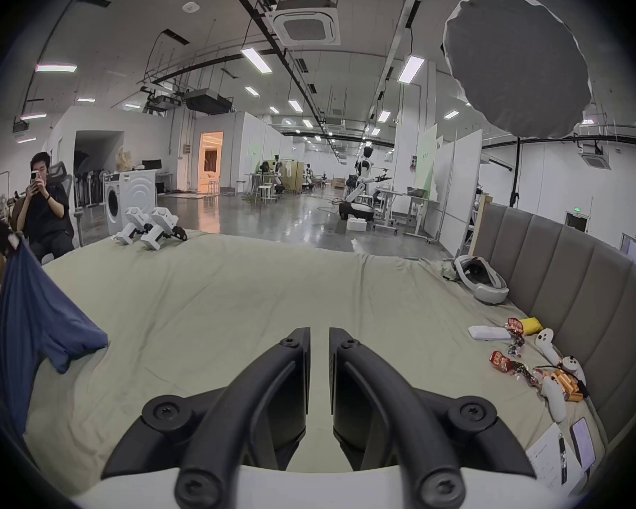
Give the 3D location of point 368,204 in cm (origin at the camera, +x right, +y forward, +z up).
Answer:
(107.7, 423.4, 107.1)

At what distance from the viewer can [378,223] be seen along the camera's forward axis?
12.894ft

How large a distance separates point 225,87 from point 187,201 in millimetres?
4326

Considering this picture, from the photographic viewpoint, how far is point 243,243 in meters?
0.913

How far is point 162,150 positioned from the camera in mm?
5322

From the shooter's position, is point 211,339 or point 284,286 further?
point 284,286

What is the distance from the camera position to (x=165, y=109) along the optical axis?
187.70 inches

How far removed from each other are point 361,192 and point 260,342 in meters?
4.136

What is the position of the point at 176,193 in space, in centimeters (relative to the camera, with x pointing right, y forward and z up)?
(-502.6, 594.3, 209.4)

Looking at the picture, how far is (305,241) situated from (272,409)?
273.2 cm

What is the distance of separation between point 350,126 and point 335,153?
1403mm

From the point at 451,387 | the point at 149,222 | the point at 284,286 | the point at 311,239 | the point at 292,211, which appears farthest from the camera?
the point at 292,211

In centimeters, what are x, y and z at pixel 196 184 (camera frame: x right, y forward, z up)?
(-449.4, 640.8, 254.4)

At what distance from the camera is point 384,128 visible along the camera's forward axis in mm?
6223

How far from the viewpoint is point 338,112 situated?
6654 millimetres

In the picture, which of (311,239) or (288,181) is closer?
(311,239)

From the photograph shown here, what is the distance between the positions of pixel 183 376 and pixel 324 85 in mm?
8290

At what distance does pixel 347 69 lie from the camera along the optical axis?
4756 mm

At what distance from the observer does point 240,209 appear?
4.439m

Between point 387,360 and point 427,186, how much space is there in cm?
373.6

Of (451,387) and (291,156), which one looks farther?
(291,156)

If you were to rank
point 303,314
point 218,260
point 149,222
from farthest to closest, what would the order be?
1. point 149,222
2. point 218,260
3. point 303,314

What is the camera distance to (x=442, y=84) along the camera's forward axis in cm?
418.2
